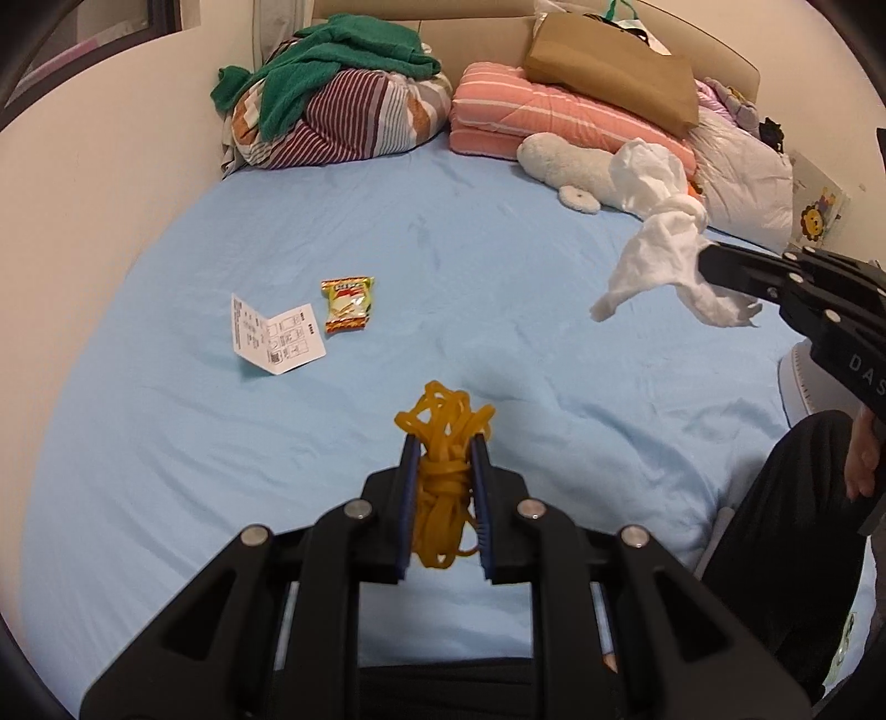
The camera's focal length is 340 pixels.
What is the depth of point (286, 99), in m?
0.52
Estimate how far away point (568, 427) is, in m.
0.32
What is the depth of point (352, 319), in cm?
37.1
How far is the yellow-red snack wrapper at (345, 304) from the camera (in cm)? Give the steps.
True span ≈ 5.0 cm
Endpoints: (328, 306), (371, 302)
Apparent span = √((371 − 328)² + (306 − 302)²) = 43 px
Distance from the camera = focal length × true span ÷ apparent span = 340 × 5.0 ÷ 43 = 39.5 cm
